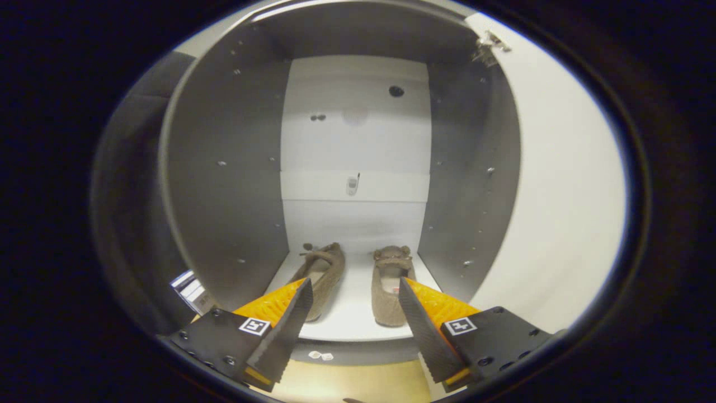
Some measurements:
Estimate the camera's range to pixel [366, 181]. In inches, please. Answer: 16.0 inches
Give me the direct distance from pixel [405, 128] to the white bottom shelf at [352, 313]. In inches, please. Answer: 17.4 inches
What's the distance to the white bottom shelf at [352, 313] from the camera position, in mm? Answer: 253 millimetres
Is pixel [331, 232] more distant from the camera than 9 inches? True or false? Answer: True
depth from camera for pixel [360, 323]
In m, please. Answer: 0.230 metres
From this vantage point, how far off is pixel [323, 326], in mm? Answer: 221 millimetres
